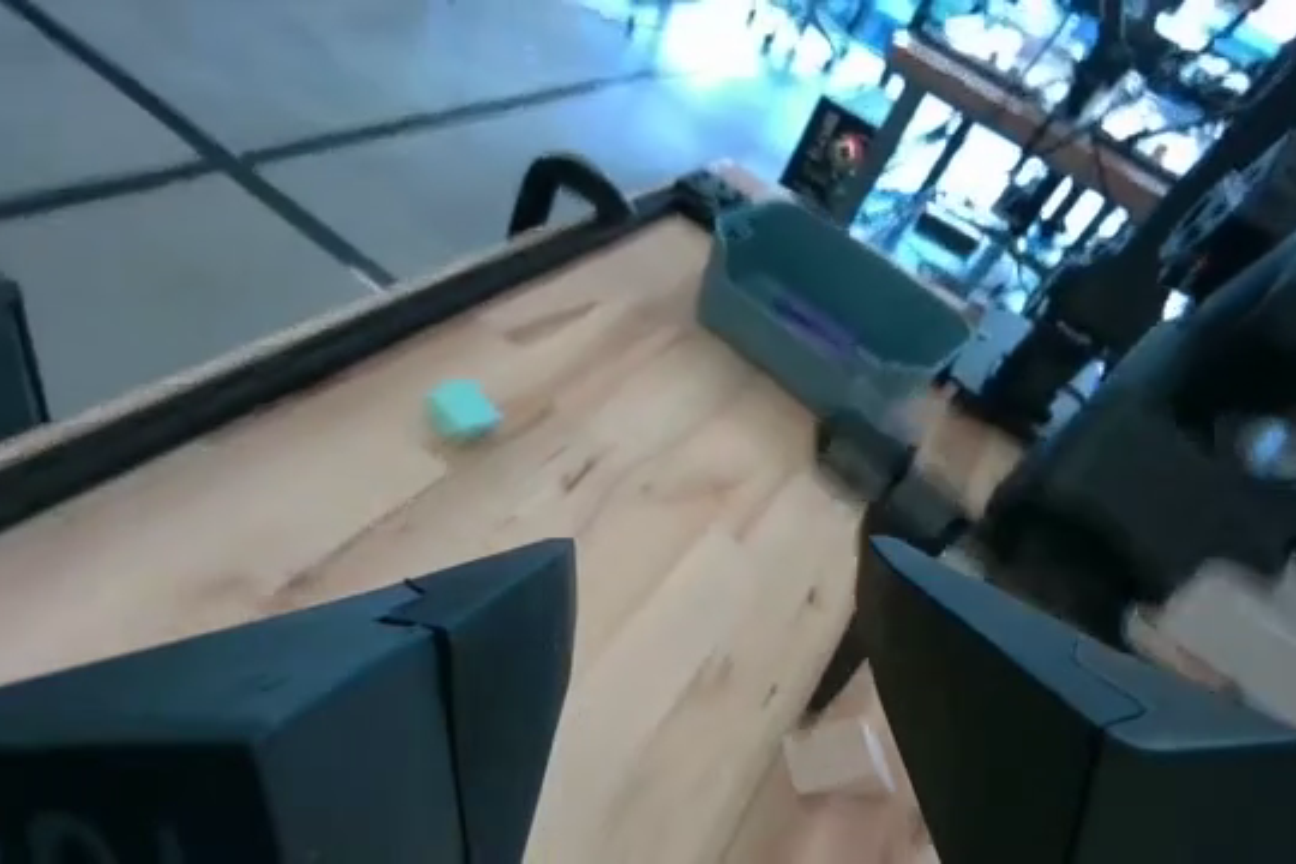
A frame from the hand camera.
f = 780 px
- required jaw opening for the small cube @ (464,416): 35 mm
